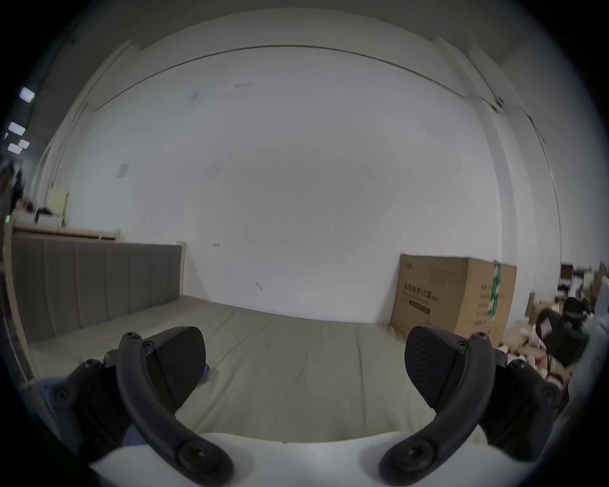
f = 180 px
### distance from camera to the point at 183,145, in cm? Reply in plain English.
The point at 183,145 sits 111.6 centimeters from the camera.

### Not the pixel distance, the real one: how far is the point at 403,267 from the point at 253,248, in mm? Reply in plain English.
The segment joining the point at 403,267 and the point at 253,248 has a length of 1000 millimeters.

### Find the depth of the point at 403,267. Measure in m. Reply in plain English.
The point at 403,267 has a depth from the camera of 1.086 meters.

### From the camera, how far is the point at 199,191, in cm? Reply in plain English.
The point at 199,191 sits 111.7 centimeters from the camera.

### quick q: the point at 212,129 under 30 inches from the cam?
No

